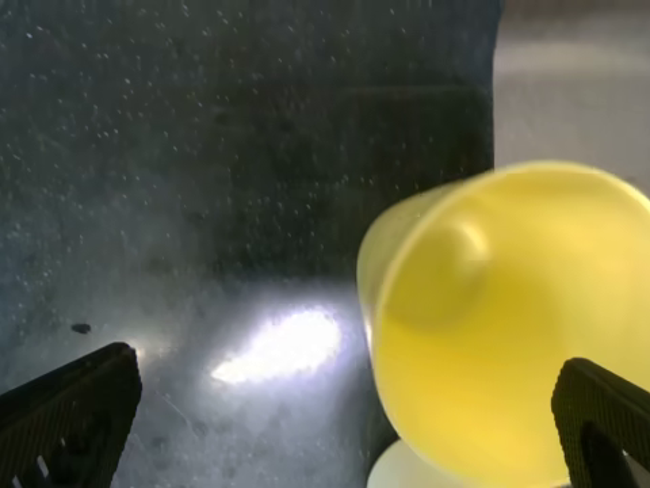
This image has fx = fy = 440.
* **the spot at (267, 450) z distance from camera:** 0.18 metres
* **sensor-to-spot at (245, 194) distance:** 0.17 metres
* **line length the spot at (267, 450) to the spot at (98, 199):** 0.12 metres
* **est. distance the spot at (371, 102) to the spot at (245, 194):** 0.06 metres
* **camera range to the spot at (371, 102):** 0.17 metres
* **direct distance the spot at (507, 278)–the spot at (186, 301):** 0.12 metres
